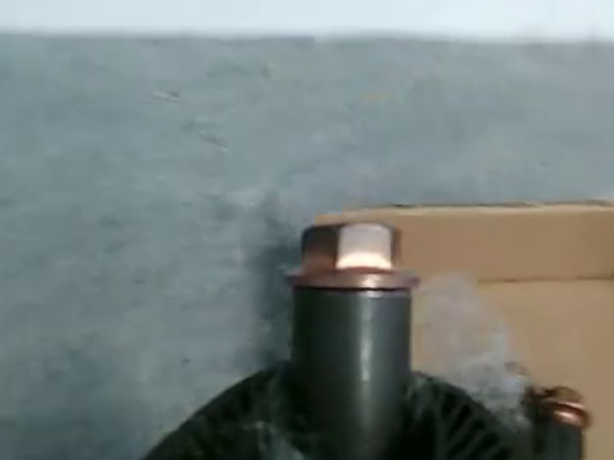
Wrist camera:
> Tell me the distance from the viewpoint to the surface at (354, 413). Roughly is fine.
Close to 11 cm.
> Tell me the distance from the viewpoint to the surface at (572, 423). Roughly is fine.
Close to 26 cm.
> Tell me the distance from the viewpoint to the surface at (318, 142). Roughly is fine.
Close to 39 cm.
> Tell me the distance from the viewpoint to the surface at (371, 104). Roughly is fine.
Close to 42 cm.
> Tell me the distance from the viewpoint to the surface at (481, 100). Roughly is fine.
Close to 44 cm.
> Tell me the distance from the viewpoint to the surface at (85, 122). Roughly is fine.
Close to 39 cm.
